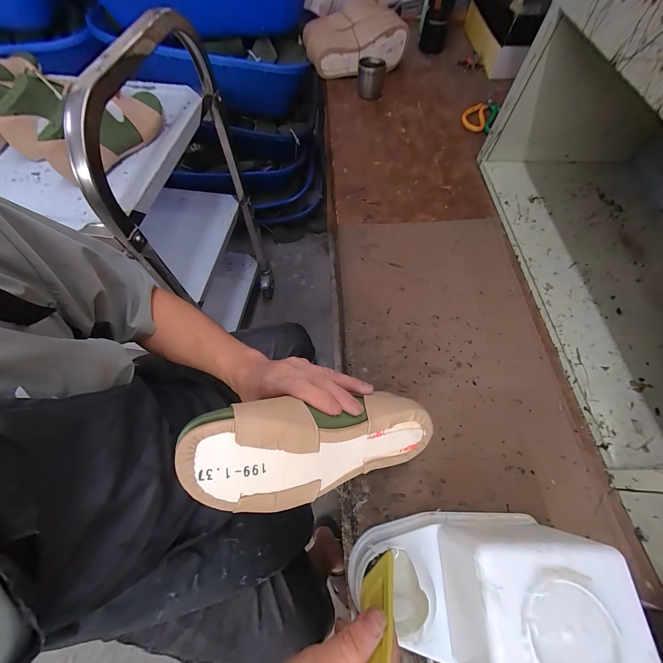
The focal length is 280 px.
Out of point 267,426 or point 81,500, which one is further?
point 81,500

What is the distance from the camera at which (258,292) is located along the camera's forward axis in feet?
4.151

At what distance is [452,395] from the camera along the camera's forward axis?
372 millimetres

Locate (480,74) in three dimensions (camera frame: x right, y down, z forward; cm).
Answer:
(36.9, -63.8, 69.3)

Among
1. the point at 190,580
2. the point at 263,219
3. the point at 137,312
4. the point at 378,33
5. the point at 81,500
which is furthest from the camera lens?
the point at 263,219

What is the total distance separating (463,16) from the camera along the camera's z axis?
0.765 meters

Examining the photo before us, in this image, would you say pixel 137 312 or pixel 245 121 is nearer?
pixel 137 312

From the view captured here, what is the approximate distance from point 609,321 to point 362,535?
0.453 meters

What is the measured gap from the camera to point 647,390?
36.5 centimetres

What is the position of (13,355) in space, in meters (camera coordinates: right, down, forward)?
(-0.225, 0.017, 0.198)

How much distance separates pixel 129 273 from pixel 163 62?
2.749 feet

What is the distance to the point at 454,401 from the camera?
0.369 m

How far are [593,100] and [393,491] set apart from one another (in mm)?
682

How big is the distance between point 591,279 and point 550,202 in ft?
0.539

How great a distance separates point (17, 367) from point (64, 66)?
38.85 inches

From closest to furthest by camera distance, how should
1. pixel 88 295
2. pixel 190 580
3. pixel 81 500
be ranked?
pixel 81 500 → pixel 88 295 → pixel 190 580

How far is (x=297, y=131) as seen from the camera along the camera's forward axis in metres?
0.964

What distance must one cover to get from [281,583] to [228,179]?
1099 millimetres

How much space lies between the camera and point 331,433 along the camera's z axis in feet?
0.769

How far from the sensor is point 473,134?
1.962 feet

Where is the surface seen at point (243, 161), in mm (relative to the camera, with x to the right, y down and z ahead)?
(-319, -616, 1011)

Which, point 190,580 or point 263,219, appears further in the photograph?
point 263,219

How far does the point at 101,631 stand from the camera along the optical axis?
1.136 ft
